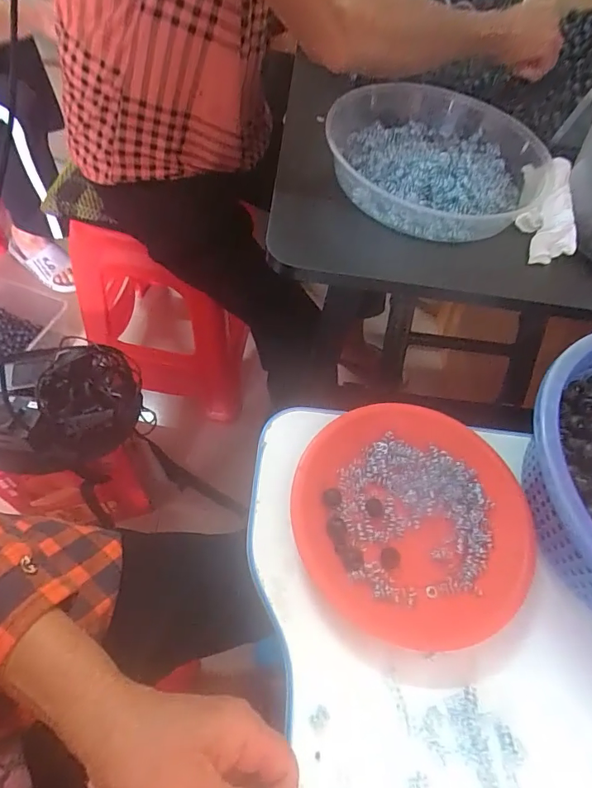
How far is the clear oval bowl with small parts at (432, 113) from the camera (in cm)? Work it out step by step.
Edge pixels: (324, 122), (539, 193)
True span ≈ 23.9 cm
Span in pixels = √((539 − 324)² + (193 − 122)²) = 226 px
Focal length ≈ 460 px
Depth = focal length × true span / span in pixels = 460 × 23.9 / 226 = 48.6 cm
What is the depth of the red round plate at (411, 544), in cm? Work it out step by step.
Edge pixels: (415, 405), (415, 652)
True span ≈ 20.3 cm
Span in pixels = 652 − 405 = 247 px
Depth = focal length × true span / span in pixels = 460 × 20.3 / 247 = 37.8 cm
